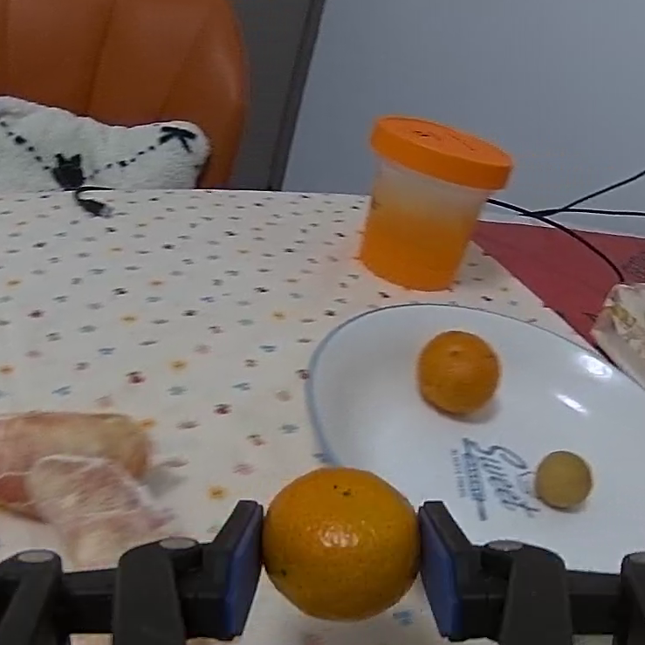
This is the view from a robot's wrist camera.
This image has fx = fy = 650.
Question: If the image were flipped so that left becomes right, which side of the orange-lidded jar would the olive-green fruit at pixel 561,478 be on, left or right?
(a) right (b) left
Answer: b

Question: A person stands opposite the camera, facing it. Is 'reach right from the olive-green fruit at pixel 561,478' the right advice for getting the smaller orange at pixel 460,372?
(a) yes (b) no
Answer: a

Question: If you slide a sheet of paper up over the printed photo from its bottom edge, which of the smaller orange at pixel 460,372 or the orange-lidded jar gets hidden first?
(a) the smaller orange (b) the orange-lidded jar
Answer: a

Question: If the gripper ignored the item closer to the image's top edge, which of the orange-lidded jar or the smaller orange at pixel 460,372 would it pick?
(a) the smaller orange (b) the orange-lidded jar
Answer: a

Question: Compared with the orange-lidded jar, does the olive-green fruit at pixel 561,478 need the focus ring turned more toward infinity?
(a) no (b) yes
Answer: a

